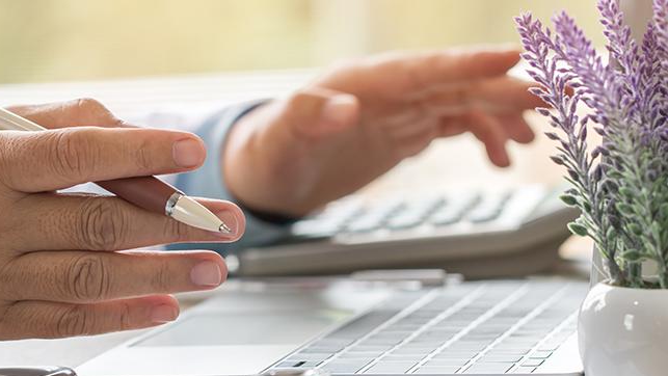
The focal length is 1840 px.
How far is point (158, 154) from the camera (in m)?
0.735
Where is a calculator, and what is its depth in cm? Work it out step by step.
Position in the image: (423, 235)
Edge pixels: (236, 257), (576, 216)
Size in pixels = √((576 - 236)² + (257 - 216)²) = 342 px
Physical size ≈ 20.5 cm
Depth = focal length · physical size / size in pixels = 1840 · 20.5 / 342 = 110.3 cm
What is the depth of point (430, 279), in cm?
103.3
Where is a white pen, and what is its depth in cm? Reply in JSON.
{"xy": [119, 187], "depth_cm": 75.9}
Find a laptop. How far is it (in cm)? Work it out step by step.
Position in the image: (364, 337)
Edge pixels: (77, 370), (571, 328)
Size in pixels = √((571 - 77)² + (370 - 328)²) = 496 px
Physical size ≈ 22.4 cm
Depth = focal length · physical size / size in pixels = 1840 · 22.4 / 496 = 83.1 cm
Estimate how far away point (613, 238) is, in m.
0.689
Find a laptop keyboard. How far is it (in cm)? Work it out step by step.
Position in the image: (452, 330)
Edge pixels: (274, 365), (577, 309)
Size in pixels = √((577 - 274)² + (365 - 309)²) = 308 px
Physical size ≈ 14.0 cm
Depth = focal length · physical size / size in pixels = 1840 · 14.0 / 308 = 83.6 cm
